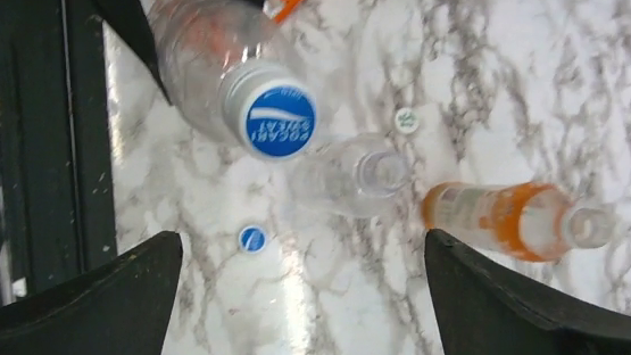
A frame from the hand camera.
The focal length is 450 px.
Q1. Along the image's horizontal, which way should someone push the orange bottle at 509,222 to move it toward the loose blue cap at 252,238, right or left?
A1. left

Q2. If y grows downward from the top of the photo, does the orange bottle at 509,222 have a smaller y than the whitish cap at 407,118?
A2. no

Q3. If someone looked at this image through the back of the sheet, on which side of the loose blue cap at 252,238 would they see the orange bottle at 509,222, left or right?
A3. left

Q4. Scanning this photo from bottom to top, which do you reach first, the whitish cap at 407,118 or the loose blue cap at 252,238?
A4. the loose blue cap

